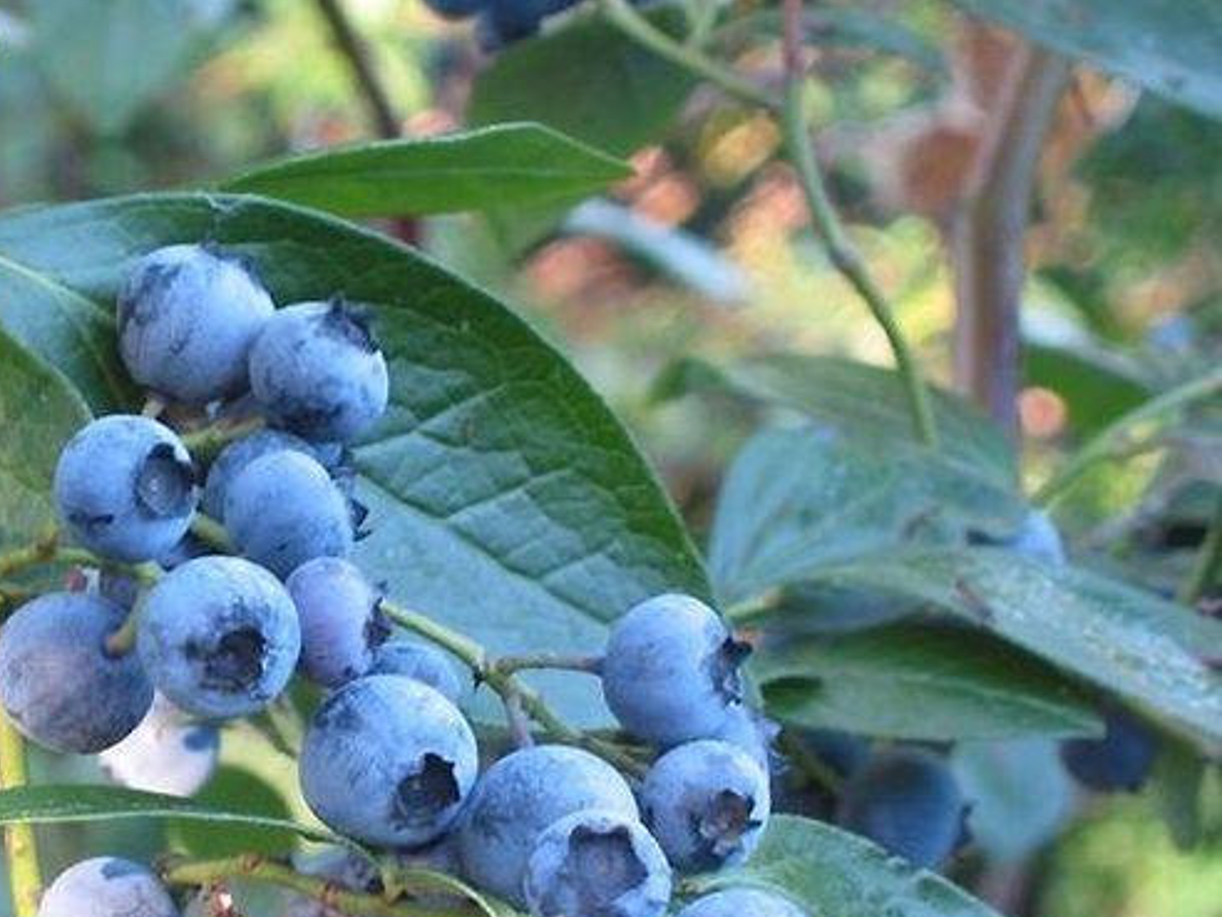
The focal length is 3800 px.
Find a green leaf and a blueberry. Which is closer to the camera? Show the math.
Green leaf: at (450, 433), depth ≈ 34.0 cm
Blueberry: at (530, 811), depth ≈ 29.5 cm
Compare the depths: 29.5 < 34.0
Answer: blueberry
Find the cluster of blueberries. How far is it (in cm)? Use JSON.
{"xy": [373, 729], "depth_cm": 29.6}
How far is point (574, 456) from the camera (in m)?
0.338
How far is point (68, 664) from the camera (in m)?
0.305
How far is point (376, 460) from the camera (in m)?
0.340
